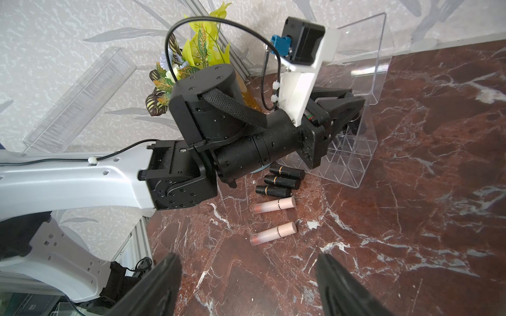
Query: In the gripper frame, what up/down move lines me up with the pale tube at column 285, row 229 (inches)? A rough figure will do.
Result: Down: 6 inches
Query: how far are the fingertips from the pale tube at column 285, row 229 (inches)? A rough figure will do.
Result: About 9 inches
